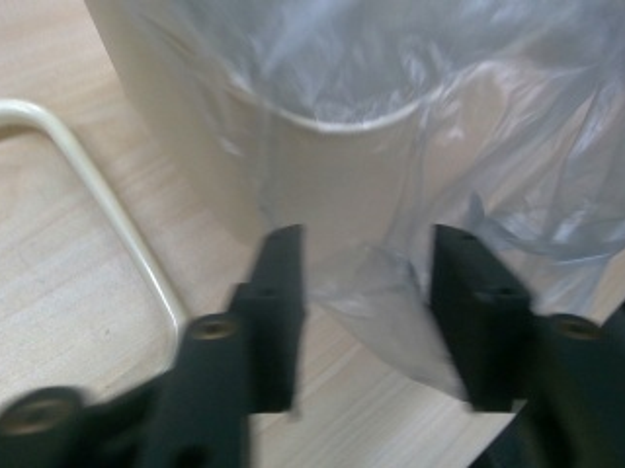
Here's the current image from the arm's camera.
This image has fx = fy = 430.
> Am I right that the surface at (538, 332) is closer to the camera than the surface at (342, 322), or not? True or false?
True
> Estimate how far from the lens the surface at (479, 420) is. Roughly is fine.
227 mm
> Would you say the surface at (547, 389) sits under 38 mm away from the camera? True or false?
False
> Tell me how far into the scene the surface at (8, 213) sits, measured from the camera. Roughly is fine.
203 mm
